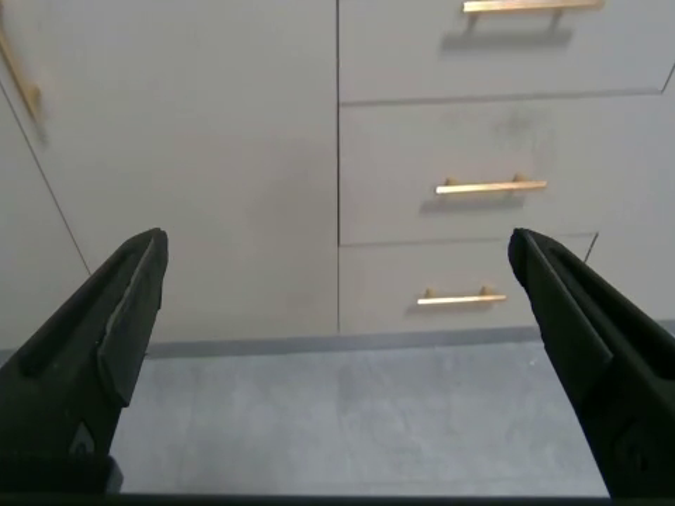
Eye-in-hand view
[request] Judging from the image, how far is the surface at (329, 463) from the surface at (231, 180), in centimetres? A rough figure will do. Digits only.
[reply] 50
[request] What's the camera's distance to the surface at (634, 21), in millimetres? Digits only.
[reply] 529
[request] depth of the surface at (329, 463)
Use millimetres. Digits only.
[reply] 776
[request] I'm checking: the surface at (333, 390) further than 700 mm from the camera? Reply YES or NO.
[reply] YES
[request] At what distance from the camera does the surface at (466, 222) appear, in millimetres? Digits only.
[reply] 701
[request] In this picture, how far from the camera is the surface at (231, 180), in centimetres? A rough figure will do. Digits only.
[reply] 62
